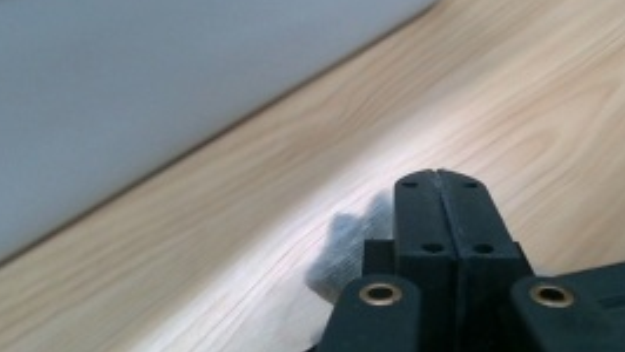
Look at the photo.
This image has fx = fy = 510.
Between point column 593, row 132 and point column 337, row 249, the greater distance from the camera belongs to point column 593, row 132.
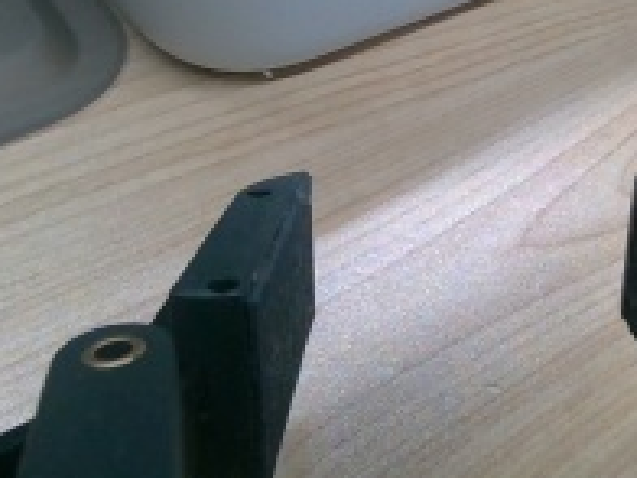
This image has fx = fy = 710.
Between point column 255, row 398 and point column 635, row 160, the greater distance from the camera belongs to point column 635, row 160.
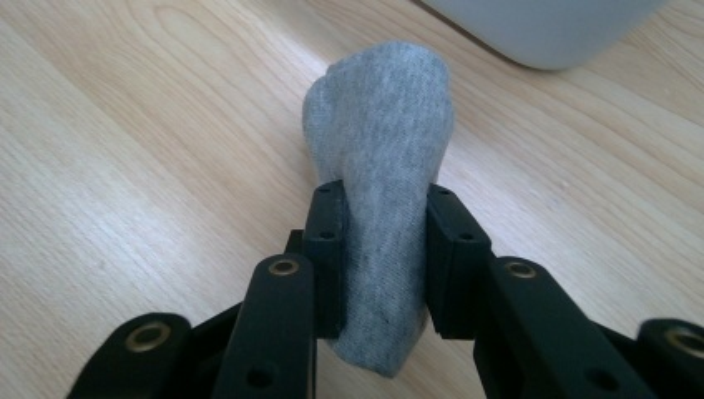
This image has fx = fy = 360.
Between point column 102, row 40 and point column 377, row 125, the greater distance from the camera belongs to point column 102, row 40.
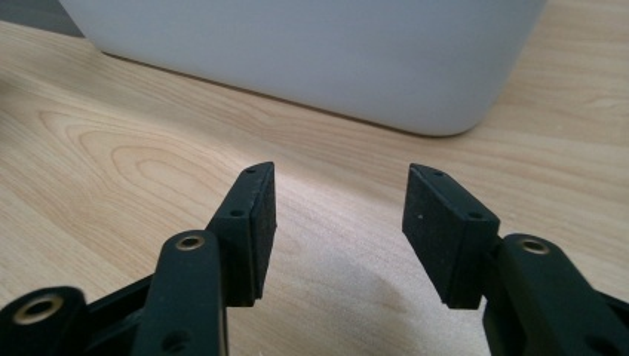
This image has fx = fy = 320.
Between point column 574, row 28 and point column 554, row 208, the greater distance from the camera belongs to point column 574, row 28.
